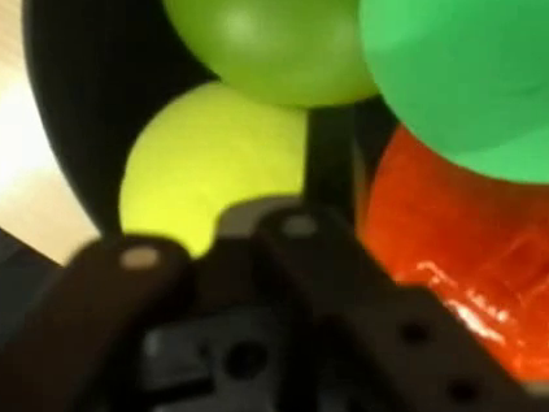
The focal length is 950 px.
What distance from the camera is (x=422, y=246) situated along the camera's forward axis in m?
0.19

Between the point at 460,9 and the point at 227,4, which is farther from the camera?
the point at 227,4

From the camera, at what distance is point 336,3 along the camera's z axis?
173 mm

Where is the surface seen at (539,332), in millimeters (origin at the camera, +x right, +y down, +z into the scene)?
(55, 26, 194)

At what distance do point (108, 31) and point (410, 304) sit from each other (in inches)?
5.23

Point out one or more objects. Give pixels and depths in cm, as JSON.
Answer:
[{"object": "shiny red vegetable", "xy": [531, 260], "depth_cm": 18.8}, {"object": "yellow ball", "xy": [207, 168], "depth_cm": 19.6}]

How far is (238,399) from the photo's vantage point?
118 millimetres

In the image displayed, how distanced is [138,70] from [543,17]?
0.11m

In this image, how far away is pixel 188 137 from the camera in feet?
0.66

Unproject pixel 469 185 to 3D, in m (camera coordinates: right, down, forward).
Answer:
(0.039, -0.004, 0.187)

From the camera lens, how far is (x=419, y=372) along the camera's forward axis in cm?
8.7

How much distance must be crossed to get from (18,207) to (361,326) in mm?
284

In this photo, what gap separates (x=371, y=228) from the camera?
0.20 m

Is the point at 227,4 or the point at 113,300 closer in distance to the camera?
the point at 113,300

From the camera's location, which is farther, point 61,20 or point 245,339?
point 61,20

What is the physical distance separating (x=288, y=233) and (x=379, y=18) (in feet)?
0.15

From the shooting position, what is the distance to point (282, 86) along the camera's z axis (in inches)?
7.40

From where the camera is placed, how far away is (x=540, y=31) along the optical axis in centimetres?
13.8
